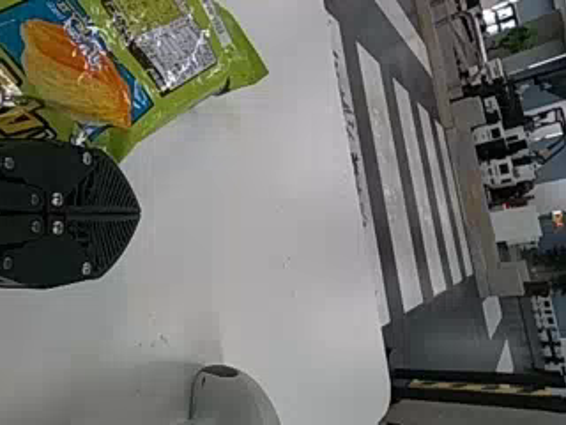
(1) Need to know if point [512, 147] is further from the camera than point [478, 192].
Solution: Yes.
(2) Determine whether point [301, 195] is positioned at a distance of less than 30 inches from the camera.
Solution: Yes.
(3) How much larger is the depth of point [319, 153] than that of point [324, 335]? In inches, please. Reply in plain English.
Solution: It's 2.8 inches deeper.
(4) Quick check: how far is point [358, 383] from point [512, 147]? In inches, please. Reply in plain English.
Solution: The distance is about 377.6 inches.
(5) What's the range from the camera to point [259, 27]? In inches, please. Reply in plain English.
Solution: 17.1 inches or so.
